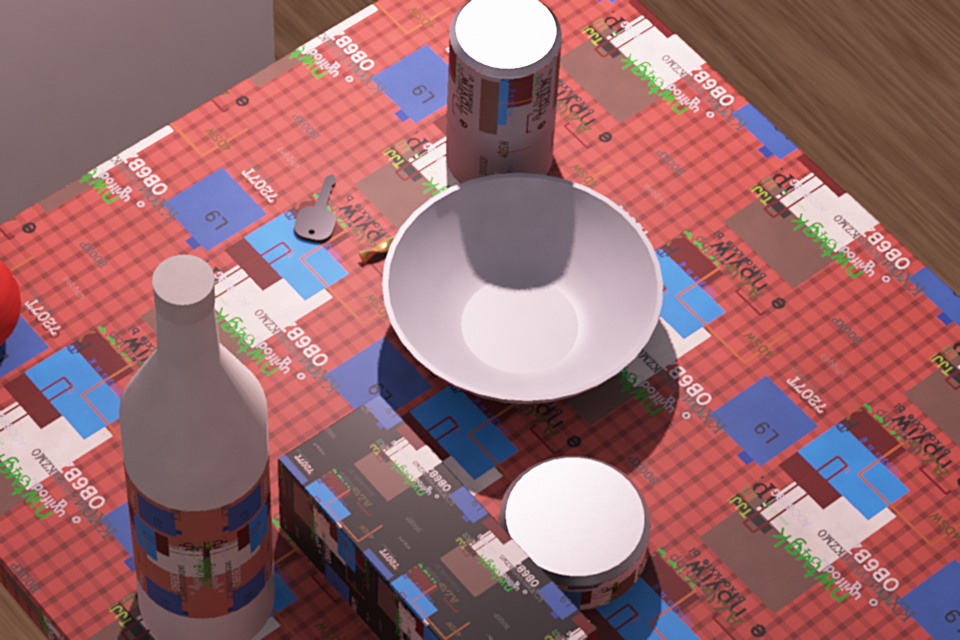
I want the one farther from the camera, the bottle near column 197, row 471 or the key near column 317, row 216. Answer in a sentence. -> Comparing the bottle near column 197, row 471 with the key near column 317, row 216, the object at greater depth is the key.
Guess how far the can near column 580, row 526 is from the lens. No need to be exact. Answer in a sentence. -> Looking through the camera, the can near column 580, row 526 is about 1.8 m away.
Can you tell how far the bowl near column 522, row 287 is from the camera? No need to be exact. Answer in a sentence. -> The distance between the lens and the bowl near column 522, row 287 is 2.0 m.
